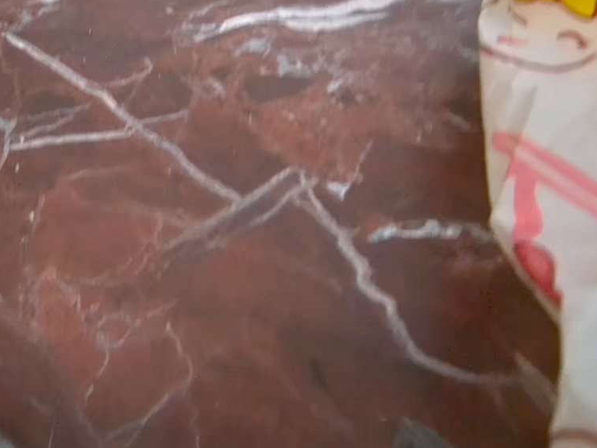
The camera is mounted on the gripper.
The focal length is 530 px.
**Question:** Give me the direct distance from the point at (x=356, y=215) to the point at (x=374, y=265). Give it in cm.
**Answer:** Close to 1.8 cm.

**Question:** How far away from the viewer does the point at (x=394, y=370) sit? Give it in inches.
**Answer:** 6.7 in.

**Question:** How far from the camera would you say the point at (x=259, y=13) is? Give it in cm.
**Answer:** 24.6 cm.

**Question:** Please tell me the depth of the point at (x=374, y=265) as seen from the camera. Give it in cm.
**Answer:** About 18.5 cm.

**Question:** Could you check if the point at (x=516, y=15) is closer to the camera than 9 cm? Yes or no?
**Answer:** No.

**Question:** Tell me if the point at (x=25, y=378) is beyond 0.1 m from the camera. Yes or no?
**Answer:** Yes.

